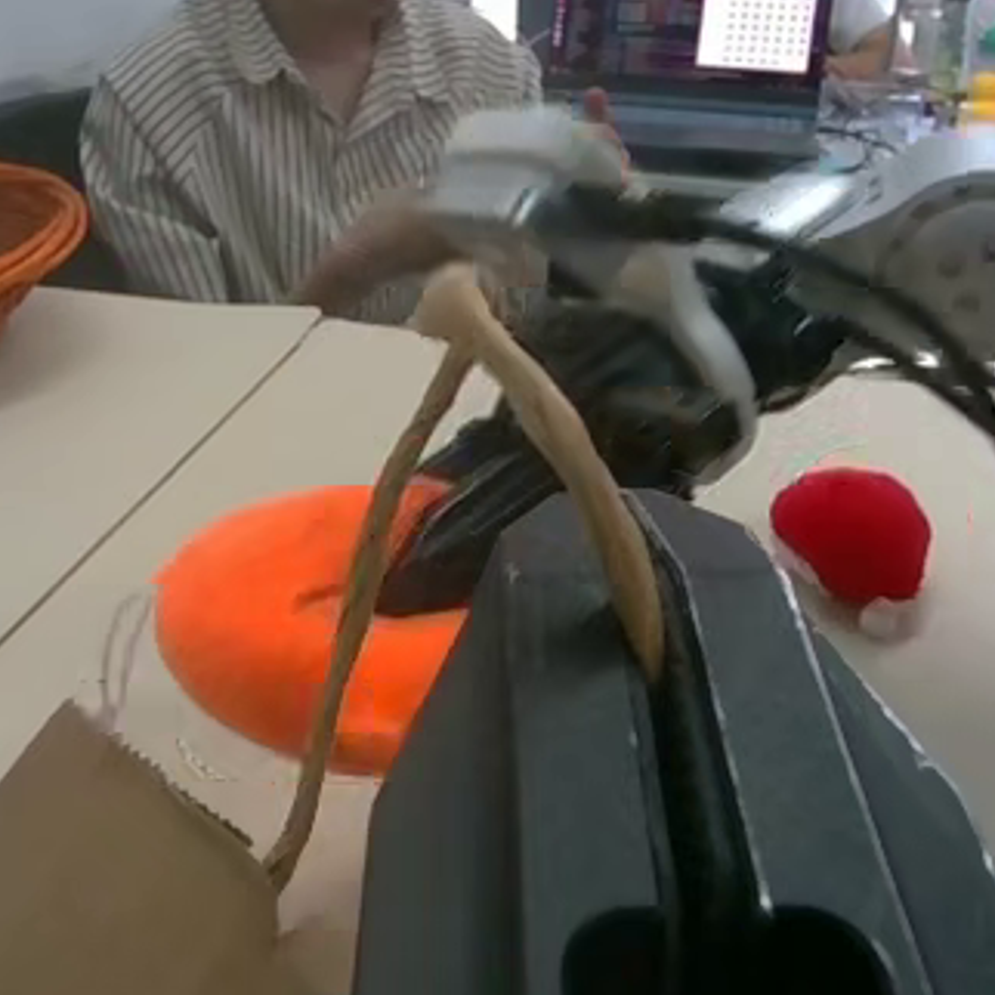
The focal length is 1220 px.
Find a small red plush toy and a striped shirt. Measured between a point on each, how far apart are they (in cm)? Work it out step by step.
Small red plush toy: pixel (854, 526), depth ≈ 47.1 cm
Striped shirt: pixel (220, 171), depth ≈ 96.3 cm
Difference across the image ≈ 42.8 cm
Depth difference = 96.3 - 47.1 = 49.2 cm
Distance = sqrt(difference across the image^2 + depth difference^2) = sqrt(42.8^2 + 49.2^2) = 65.2 cm
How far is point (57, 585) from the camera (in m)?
0.483
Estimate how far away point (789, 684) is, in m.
0.067
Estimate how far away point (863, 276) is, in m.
0.319
